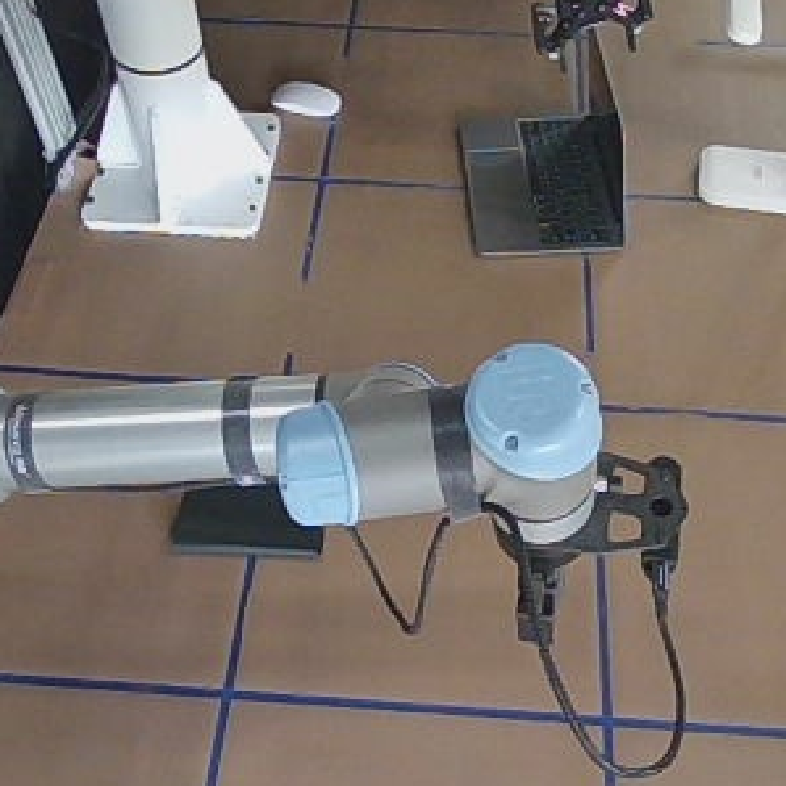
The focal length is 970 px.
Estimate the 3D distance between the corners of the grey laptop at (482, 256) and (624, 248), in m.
0.204
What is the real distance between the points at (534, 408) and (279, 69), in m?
1.280
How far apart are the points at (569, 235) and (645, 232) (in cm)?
11.3
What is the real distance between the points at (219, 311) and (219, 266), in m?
0.083
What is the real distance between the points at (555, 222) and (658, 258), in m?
0.157
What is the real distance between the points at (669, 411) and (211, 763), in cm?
68.7
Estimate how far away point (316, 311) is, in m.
1.328
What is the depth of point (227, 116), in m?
1.392
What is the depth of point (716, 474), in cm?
118.2
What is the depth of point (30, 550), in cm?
112.0
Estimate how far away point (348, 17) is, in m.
1.729
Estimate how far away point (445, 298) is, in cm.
134.5
